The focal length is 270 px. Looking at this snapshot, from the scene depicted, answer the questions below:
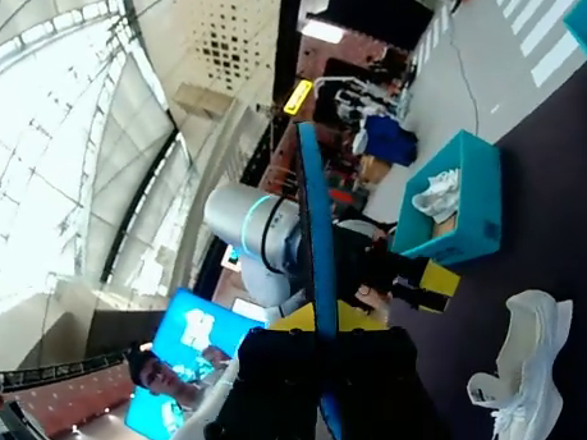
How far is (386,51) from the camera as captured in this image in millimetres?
5474

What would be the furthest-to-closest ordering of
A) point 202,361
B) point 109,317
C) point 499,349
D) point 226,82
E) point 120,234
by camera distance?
point 226,82, point 120,234, point 109,317, point 202,361, point 499,349

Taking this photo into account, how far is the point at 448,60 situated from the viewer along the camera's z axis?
2.989 m

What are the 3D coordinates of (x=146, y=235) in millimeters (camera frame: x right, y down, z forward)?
(-3541, 423, 5778)

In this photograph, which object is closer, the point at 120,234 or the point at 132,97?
the point at 132,97

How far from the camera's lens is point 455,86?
8.475ft

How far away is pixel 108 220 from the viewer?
15.336 ft

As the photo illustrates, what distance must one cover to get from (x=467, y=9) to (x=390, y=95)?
2.723 meters

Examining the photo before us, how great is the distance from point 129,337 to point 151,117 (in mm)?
4917

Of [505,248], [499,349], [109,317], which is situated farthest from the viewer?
[109,317]

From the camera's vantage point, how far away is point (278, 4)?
4.604 metres

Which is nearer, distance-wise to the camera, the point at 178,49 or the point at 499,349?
the point at 499,349

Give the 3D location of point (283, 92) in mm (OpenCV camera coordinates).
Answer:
(-346, -3389, 6663)

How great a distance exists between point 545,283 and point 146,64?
267.72 inches

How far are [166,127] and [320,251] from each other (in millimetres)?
6953

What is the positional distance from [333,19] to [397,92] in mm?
2364

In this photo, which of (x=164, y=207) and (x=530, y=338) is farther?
(x=164, y=207)

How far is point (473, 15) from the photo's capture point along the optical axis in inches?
89.30

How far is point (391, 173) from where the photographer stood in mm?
4388

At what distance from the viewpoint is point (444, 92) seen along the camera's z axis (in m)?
2.906

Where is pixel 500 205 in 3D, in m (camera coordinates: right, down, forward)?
(0.498, -0.029, 0.512)

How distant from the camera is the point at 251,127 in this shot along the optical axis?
708.9 cm

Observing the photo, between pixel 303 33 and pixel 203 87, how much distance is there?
2.985 meters
